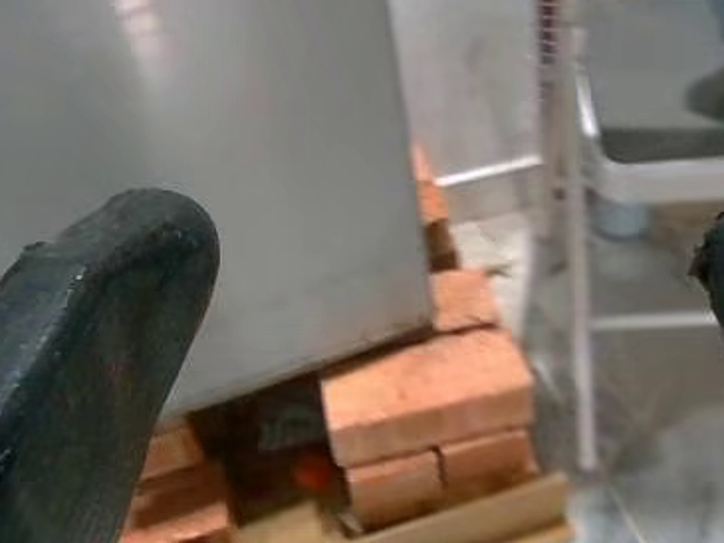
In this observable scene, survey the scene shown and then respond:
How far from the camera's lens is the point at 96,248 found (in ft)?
0.26

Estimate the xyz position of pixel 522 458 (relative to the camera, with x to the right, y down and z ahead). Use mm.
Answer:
(167, 192, 852)

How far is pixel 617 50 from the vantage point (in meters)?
0.83

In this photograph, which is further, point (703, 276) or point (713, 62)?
point (713, 62)

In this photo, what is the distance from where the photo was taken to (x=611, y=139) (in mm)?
731

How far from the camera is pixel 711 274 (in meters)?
0.10

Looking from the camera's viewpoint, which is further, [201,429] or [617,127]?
[201,429]

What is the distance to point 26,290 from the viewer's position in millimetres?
72

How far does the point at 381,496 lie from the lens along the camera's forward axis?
0.85 m

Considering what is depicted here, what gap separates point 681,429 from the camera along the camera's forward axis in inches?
36.92

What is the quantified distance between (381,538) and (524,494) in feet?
0.50

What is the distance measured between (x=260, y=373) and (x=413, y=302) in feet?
0.55

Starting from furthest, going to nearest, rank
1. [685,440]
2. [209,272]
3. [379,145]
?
[685,440]
[379,145]
[209,272]

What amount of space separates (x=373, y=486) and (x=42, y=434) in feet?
2.62

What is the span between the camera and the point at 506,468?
0.86m

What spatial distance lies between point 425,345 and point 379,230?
15.2 centimetres

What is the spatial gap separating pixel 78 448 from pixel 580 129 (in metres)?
0.73

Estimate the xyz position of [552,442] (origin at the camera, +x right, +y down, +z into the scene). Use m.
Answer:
(0.223, 0.198, 0.959)

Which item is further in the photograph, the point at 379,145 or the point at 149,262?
the point at 379,145

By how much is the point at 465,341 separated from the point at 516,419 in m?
0.09

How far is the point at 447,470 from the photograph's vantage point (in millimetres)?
841

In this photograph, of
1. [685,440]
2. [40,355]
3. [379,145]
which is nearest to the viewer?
[40,355]

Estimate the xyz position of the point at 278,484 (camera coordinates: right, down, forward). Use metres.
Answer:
(-0.096, 0.245, 0.968)
